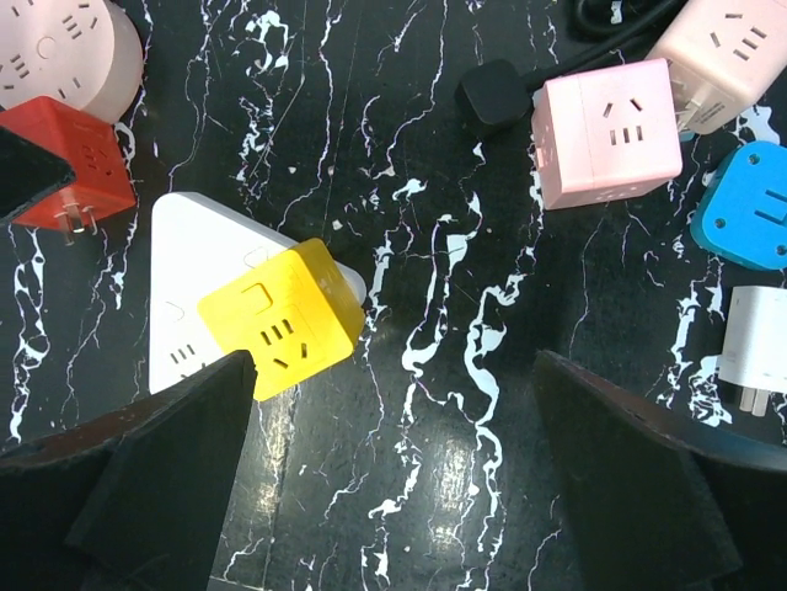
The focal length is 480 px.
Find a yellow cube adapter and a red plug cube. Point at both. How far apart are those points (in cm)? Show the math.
Yellow cube adapter: at (290, 310), depth ≈ 22.9 cm
Red plug cube: at (71, 134), depth ≈ 29.5 cm
Gap across the image ≈ 18.6 cm
Depth gap = 29.5 − 22.9 = 6.6 cm
Straight-line distance = √(gap across the image² + depth gap²) = √(18.6² + 6.6²) = 19.7 cm
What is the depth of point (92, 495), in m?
0.070
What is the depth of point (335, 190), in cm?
31.9
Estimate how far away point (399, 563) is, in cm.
31.7
